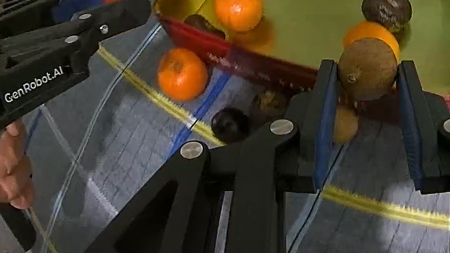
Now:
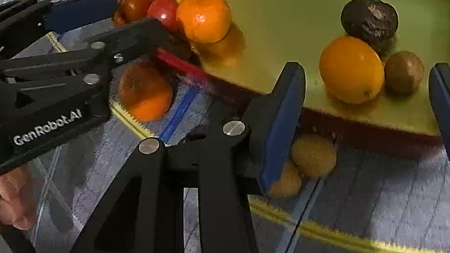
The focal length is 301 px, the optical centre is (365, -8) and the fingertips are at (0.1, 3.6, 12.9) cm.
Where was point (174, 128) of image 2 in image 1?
[208, 107]
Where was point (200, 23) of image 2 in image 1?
[237, 12]
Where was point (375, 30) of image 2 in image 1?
[391, 16]
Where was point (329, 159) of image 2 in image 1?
[351, 126]
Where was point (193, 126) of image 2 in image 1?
[226, 103]
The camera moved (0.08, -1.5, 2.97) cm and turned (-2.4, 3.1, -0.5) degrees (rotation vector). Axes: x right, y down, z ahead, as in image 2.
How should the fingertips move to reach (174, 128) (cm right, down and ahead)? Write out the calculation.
Match in image 1: (208, 107)
Lens distortion: too large to triangulate
Estimated depth ≈ 15.6 cm
Right of the camera ≈ -12.7 cm
Down from the camera ≈ 9.1 cm
From the fingertips = (right, down, depth) − fingertips = (-12.7, 9.1, 15.6) − (0.1, 3.6, 12.9) = (-12.8, 5.5, 2.7) cm
Between the fingers? no
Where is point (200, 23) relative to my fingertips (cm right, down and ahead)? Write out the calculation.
Match in image 1: (237, 12)
Lens distortion: too large to triangulate
Estimated depth ≈ 18.2 cm
Right of the camera ≈ -11.2 cm
Down from the camera ≈ 2.1 cm
From the fingertips = (right, down, depth) − fingertips = (-11.2, 2.1, 18.2) − (0.1, 3.6, 12.9) = (-11.3, -1.5, 5.3) cm
Between the fingers? no
